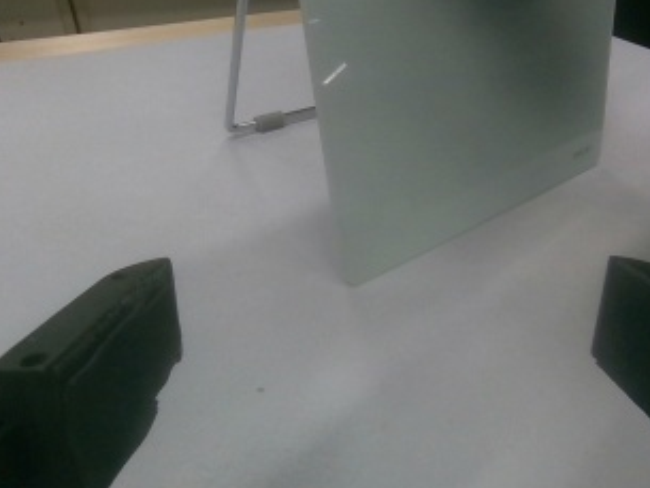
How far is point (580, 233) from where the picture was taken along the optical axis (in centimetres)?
24.9

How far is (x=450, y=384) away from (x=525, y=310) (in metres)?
0.058

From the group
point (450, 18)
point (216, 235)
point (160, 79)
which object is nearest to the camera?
point (450, 18)

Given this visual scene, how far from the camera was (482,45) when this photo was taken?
0.212 m

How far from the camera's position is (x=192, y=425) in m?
0.157

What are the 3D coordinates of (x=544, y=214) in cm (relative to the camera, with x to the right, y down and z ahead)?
(12.6, -1.7, 26.0)

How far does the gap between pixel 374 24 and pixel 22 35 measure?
1.424 meters

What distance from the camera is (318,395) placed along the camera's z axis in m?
0.167

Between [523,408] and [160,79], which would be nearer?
[523,408]

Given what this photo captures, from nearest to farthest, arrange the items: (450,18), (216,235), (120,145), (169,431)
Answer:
(169,431)
(450,18)
(216,235)
(120,145)

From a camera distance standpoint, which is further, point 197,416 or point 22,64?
point 22,64

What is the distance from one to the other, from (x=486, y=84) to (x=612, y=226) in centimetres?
11.3

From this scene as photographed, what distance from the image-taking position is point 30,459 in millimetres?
60

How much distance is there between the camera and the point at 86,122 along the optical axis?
29.9 centimetres

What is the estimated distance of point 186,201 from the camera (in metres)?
0.247

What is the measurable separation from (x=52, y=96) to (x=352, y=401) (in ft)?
0.966

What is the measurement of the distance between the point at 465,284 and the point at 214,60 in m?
0.294

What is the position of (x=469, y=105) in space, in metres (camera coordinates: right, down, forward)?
(0.069, -0.066, 0.218)

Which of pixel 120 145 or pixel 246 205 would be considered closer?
pixel 246 205

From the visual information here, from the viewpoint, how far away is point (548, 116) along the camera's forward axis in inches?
10.13

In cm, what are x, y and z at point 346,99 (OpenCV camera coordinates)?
(0.8, -5.6, 17.8)

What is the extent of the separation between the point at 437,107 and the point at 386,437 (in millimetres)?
140

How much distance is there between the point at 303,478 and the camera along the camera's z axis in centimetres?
14.5
